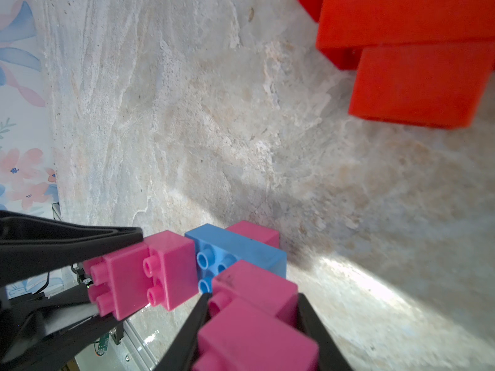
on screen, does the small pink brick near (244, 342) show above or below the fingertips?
below
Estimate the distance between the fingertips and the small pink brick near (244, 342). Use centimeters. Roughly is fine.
approximately 4 centimeters
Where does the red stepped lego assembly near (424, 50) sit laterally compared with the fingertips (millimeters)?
right: 45 millimeters
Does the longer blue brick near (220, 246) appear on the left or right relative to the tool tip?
left
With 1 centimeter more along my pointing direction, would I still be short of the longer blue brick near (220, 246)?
yep
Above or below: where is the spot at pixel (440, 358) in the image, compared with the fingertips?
below
